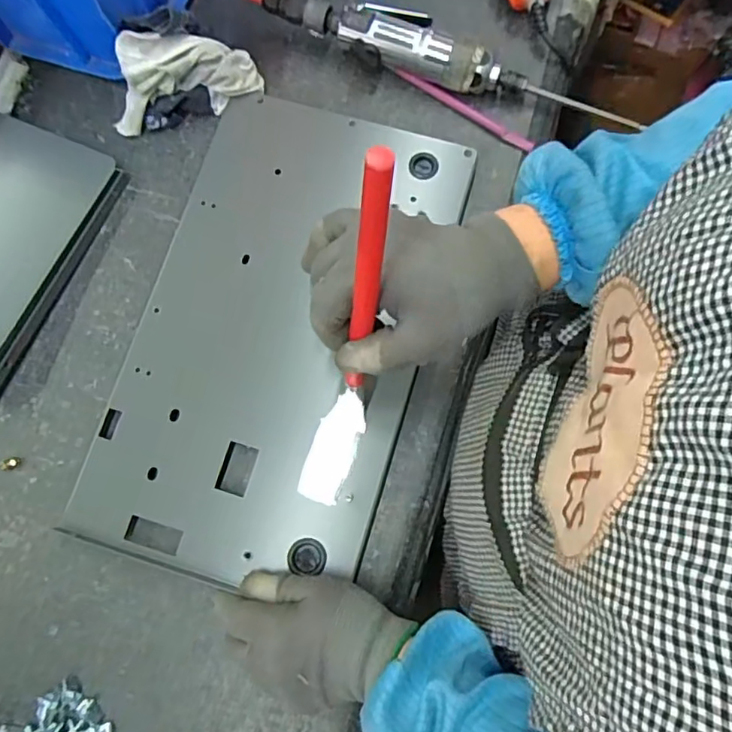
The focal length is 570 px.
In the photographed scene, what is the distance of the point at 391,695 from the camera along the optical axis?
33.7 centimetres

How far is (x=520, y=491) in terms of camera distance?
13.11 inches

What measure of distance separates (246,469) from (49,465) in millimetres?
174

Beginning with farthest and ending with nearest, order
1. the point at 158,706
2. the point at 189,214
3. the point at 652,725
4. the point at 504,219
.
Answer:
the point at 189,214, the point at 158,706, the point at 504,219, the point at 652,725

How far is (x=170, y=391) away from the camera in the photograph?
48.0cm

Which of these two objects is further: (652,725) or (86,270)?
(86,270)

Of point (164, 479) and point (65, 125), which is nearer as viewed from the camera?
point (164, 479)

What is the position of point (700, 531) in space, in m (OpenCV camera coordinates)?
(0.099, 0.049, 0.168)

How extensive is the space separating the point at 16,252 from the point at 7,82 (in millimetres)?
203

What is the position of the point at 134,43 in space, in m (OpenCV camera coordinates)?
(-0.209, -0.292, 0.514)

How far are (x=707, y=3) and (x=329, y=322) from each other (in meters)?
1.00

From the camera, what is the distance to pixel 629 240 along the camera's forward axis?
241 millimetres

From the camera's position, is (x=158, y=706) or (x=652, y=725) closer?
(x=652, y=725)

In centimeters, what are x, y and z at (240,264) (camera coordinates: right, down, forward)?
(-11.0, -9.0, 50.0)

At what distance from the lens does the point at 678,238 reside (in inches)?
8.11

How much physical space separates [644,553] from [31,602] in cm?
47.8

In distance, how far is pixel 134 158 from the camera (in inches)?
21.62

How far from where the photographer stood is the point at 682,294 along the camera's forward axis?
19.5cm

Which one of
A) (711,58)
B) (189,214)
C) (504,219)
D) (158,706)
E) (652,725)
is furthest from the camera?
(711,58)

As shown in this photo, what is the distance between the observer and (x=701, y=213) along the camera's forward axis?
0.20 metres

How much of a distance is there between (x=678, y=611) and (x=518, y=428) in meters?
0.18

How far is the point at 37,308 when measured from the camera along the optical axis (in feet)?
1.68

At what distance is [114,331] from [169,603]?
238mm
